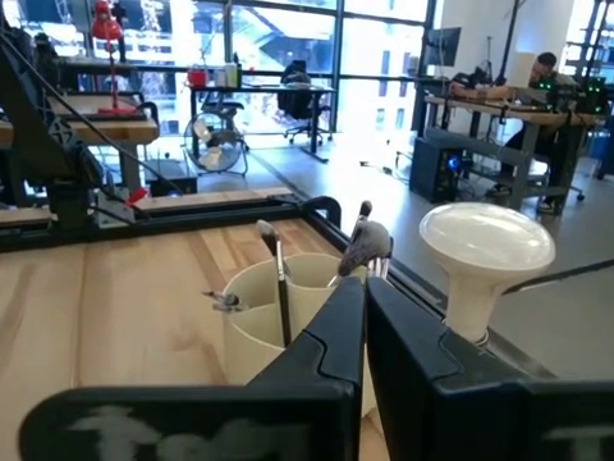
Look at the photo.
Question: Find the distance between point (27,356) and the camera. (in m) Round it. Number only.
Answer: 0.40

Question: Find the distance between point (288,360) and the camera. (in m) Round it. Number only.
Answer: 0.06

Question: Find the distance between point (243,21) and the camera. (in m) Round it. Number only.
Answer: 4.31

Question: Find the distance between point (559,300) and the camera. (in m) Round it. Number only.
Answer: 2.06

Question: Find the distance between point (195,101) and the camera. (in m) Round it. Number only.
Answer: 3.73

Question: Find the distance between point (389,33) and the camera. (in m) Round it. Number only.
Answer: 4.85

